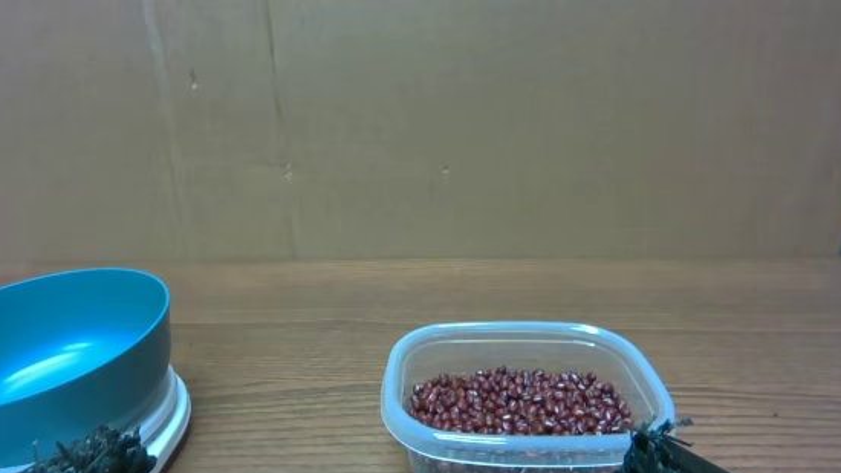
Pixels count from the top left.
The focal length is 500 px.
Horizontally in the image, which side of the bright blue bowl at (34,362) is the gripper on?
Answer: Right
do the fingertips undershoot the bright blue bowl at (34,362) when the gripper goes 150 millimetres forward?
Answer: Yes
